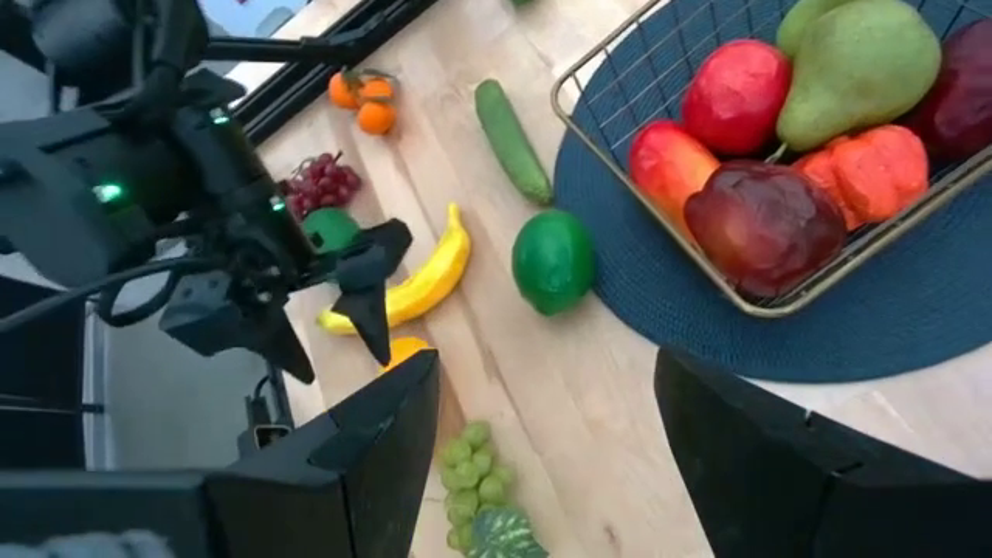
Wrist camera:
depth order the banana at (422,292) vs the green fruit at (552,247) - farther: The banana
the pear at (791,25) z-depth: 37.4 centimetres
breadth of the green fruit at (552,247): 6.7 centimetres
